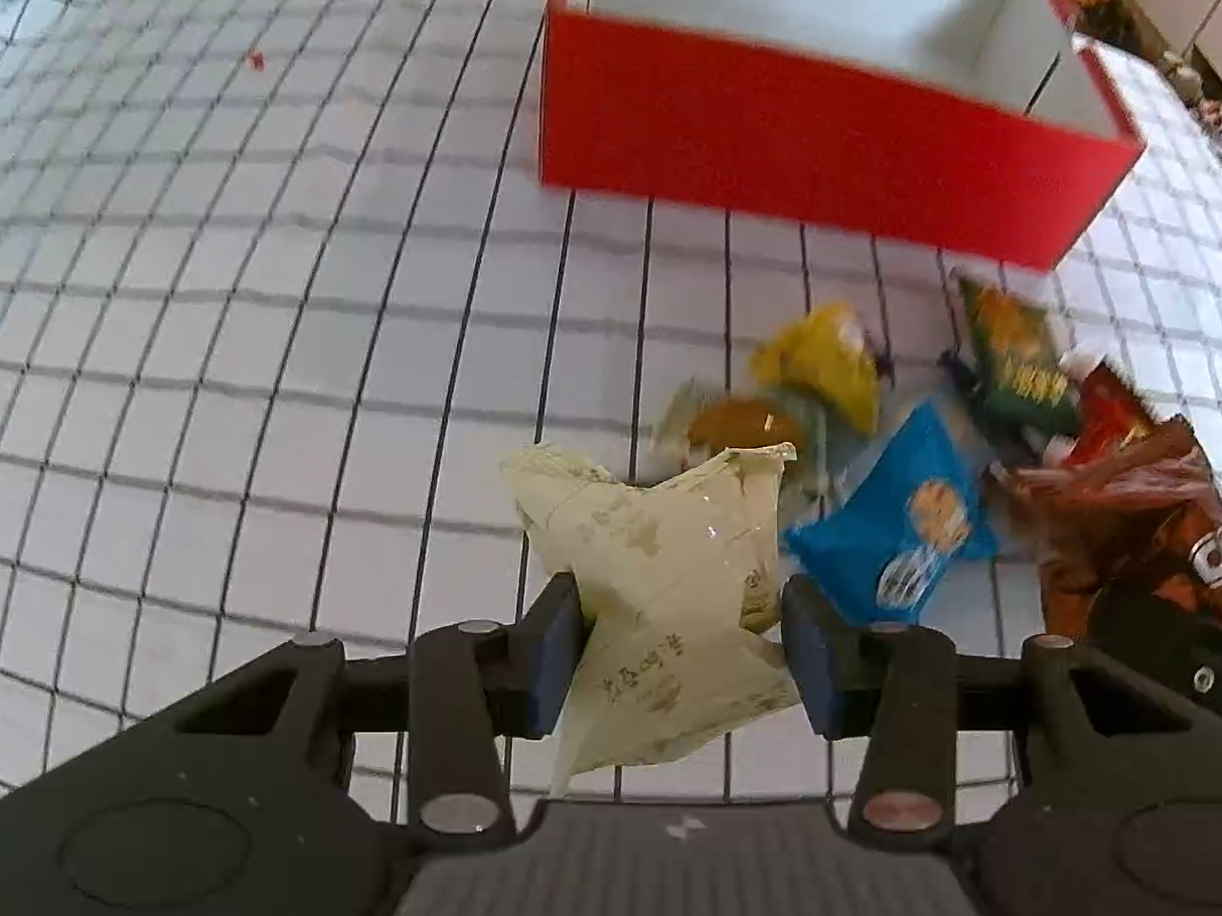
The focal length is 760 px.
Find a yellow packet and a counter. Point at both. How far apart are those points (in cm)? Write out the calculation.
Yellow packet: pixel (827, 365), depth ≈ 28.2 cm
Counter: pixel (187, 264), depth ≈ 30.3 cm
Difference in the image plane ≈ 29.9 cm
Depth difference = 30.3 - 28.2 = 2.1 cm
Total distance = √(difference in the image plane² + depth difference²) = √(29.9² + 2.1²) = 30.0 cm
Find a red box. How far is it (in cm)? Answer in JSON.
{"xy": [819, 162], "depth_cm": 32.6}
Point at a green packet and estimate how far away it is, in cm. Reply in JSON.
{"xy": [1020, 354], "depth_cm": 30.5}
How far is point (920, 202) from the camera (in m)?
0.343
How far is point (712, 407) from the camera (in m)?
0.286
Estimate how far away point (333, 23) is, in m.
0.400
